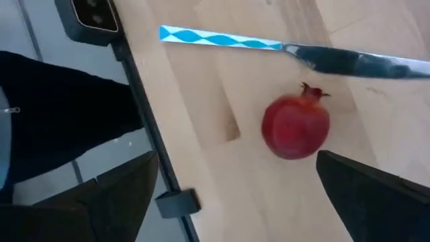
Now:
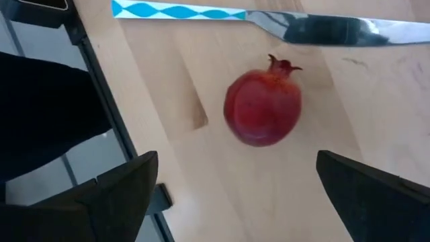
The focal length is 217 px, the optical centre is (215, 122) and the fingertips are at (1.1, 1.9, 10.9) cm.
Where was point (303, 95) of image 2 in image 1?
[331, 117]
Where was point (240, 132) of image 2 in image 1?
[277, 147]
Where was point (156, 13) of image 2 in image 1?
[200, 40]
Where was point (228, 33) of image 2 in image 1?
[264, 60]
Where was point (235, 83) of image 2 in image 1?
[273, 106]
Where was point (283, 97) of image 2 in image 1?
[314, 119]
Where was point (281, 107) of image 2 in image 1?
[313, 127]
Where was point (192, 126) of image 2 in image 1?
[225, 138]
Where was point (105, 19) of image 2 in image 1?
[150, 41]
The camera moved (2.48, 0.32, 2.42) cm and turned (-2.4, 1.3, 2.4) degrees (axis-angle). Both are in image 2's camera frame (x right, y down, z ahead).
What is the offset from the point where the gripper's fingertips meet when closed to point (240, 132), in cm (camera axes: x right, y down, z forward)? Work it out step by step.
Same point in image 1: (277, 147)
Lens distortion: small
Without the rotation = (277, 147) rotated by (2.4, -1.3, -2.4) degrees = (272, 135)
Shift in x = 272 − 240 = 32 px
Pixels from centre = 272 − 215 = 57 px
Depth = (focal length × move right − pixels from centre × move ahead) ÷ shift = (217 × 2.48 − 57 × 2.42) ÷ 32 = (538.16 − 137.94) ÷ 32 = 400.22 ÷ 32 = 12.5 cm
Right of the camera = (x − centre x) × depth ÷ focal length = (240 − 215) × 12.5 ÷ 217 = 1.4 cm
Down from the camera = (y − centre y) × depth ÷ focal length = (132 − 122) × 12.5 ÷ 217 = 0.6 cm
From the fingertips = (right, down, depth) − fingertips = (1.4, 0.6, 12.5) − (1.1, 1.9, 10.9) = (0.3, -1.3, 1.6) cm
Between the fingers? no
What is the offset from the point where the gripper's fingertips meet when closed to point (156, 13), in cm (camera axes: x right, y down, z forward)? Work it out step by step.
Same point in image 1: (200, 40)
Lens distortion: small
Without the rotation = (200, 40) rotated by (2.4, -1.3, -2.4) degrees = (191, 30)
Shift in x = 191 − 156 = 35 px
Pixels from centre = 191 − 215 = -24 px
Depth = (focal length × move right − pixels from centre × move ahead) ÷ shift = (217 × 2.48 − (-24) × 2.42) ÷ 35 = (538.16 − (-58.08)) ÷ 35 = 596.24 ÷ 35 = 17.0 cm
Right of the camera = (x − centre x) × depth ÷ focal length = (156 − 215) × 17.0 ÷ 217 = -4.6 cm
Down from the camera = (y − centre y) × depth ÷ focal length = (13 − 122) × 17.0 ÷ 217 = -8.5 cm
From the fingertips = (right, down, depth) − fingertips = (-4.6, -8.5, 17.0) − (1.1, 1.9, 10.9) = (-5.7, -10.4, 6.1) cm
Between the fingers? no
